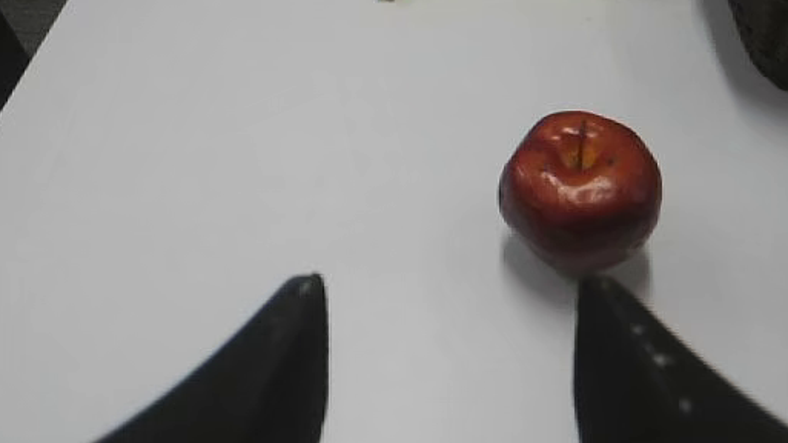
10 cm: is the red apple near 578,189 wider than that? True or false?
false
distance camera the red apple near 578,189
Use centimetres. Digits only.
32
